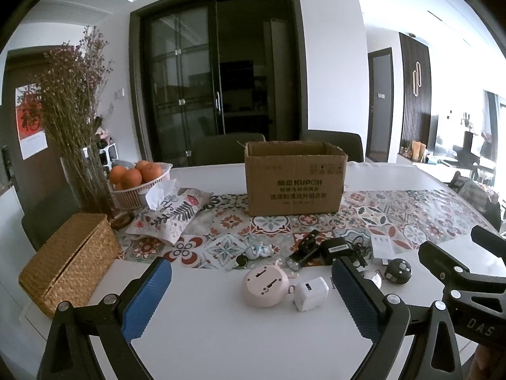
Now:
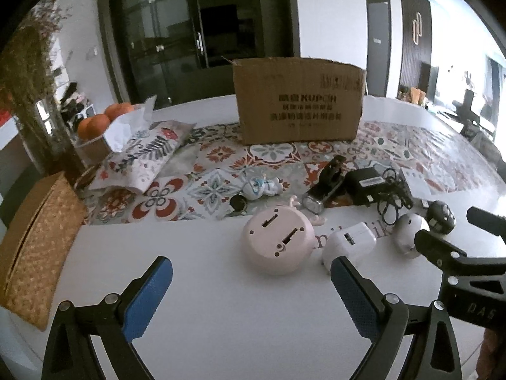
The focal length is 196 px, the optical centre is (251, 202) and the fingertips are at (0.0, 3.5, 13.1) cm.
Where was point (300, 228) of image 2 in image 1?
[279, 279]
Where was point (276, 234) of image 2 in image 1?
[264, 282]
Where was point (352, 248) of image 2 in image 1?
[309, 293]
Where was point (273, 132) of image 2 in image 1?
[272, 208]
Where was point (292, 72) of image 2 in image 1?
[288, 164]
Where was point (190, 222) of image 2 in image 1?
[207, 270]
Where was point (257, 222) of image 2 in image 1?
[253, 274]
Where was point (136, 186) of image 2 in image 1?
[169, 240]
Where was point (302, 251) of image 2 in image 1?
[279, 293]
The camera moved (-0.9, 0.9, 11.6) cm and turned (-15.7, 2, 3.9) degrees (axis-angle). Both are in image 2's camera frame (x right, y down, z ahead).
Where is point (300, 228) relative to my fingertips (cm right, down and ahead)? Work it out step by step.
In image 1: (279, 279)
Lens distortion: small
Corrected for the turn = (279, 279) rotated by (15.7, -2, -3.9) degrees = (274, 220)
Shift in x = 274 - 300 = -26 px
Pixels from centre = 274 - 251 = 23 px
Depth = (focal length * move right - pixels from centre * move ahead) / shift = (196 * (-0.9) - 23 * 11.6) / (-26) = (-176.4 - 266.8) / (-26) = -443.2 / (-26) = 17.0 cm
Right of the camera: about 4.4 cm
Down from the camera: about 2.3 cm
Offset = (right, down, depth) - fingertips = (4.4, 2.3, 17.0) - (0.0, 3.5, 13.1) = (4.4, -1.2, 3.9) cm
Would closing now pinch that exact spot? no
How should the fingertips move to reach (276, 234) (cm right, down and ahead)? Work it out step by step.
In image 1: (264, 282)
Lens distortion: small
Corrected for the turn = (264, 282) rotated by (15.7, -2, -3.9) degrees = (260, 224)
Shift in x = 260 - 276 = -16 px
Pixels from centre = 260 - 251 = 9 px
Depth = (focal length * move right - pixels from centre * move ahead) / shift = (196 * (-0.9) - 9 * 11.6) / (-16) = (-176.4 - 104.4) / (-16) = -280.8 / (-16) = 17.6 cm
Right of the camera = (x - centre x) * depth / focal length = (276 - 251) * 17.6 / 196 = 2.2 cm
Down from the camera = (y - centre y) * depth / focal length = (234 - 202) * 17.6 / 196 = 2.9 cm
Offset = (right, down, depth) - fingertips = (2.2, 2.9, 17.6) - (0.0, 3.5, 13.1) = (2.2, -0.6, 4.5) cm
Would closing now pinch that exact spot? no
